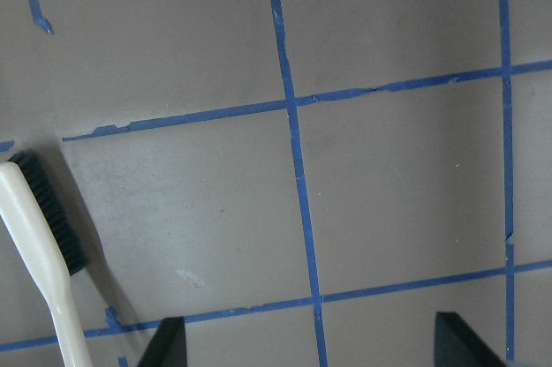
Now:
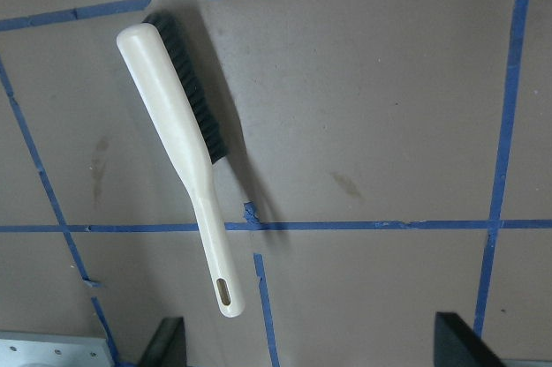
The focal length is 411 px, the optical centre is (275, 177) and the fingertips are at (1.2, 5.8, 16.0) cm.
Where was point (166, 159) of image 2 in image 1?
[26, 273]
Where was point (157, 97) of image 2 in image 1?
[17, 219]
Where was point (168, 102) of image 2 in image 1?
[27, 223]
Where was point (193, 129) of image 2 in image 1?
[51, 244]
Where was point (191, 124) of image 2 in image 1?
[48, 240]
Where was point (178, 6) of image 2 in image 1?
[41, 146]
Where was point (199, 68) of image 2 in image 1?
[60, 193]
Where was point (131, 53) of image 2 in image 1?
out of view
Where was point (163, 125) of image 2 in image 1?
[23, 243]
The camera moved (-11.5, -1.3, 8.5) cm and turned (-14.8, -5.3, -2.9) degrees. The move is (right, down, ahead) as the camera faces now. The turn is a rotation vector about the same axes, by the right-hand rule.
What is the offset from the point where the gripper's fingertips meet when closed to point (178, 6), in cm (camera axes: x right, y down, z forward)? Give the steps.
Same point in image 1: (41, 146)
Lens distortion: small
Corrected for the turn = (41, 146) rotated by (14.8, 5.3, 2.9) degrees = (82, 27)
Disparity in x = 82 − 178 = -96 px
Pixels from centre = 82 − 275 = -193 px
Depth = (focal length × move right − pixels from centre × move ahead) / disparity = (411 × (-11.5) − (-193) × 8.5) / (-96) = (-4726.5 − (-1640.5)) / (-96) = -3086 / (-96) = 32.1 cm
Right of the camera = (x − centre x) × depth / focal length = (178 − 275) × 32.1 / 411 = -7.6 cm
Down from the camera = (y − centre y) × depth / focal length = (6 − 177) × 32.1 / 411 = -13.4 cm
From the fingertips = (right, down, depth) − fingertips = (-7.6, -13.4, 32.1) − (1.2, 5.8, 16.0) = (-8.8, -19.2, 16.1) cm
If I closed now, would that point be between the fingertips? no
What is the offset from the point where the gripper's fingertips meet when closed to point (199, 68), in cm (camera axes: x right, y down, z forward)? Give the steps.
Same point in image 1: (60, 193)
Lens distortion: small
Corrected for the turn = (60, 193) rotated by (14.8, 5.3, 2.9) degrees = (104, 77)
Disparity in x = 104 − 199 = -95 px
Pixels from centre = 104 − 275 = -171 px
Depth = (focal length × move right − pixels from centre × move ahead) / disparity = (411 × (-11.5) − (-171) × 8.5) / (-95) = (-4726.5 − (-1453.5)) / (-95) = -3273 / (-95) = 34.5 cm
Right of the camera = (x − centre x) × depth / focal length = (199 − 275) × 34.5 / 411 = -6.4 cm
Down from the camera = (y − centre y) × depth / focal length = (68 − 177) × 34.5 / 411 = -9.1 cm
From the fingertips = (right, down, depth) − fingertips = (-6.4, -9.1, 34.5) − (1.2, 5.8, 16.0) = (-7.6, -14.9, 18.5) cm
If I closed now, would that point be between the fingertips? no
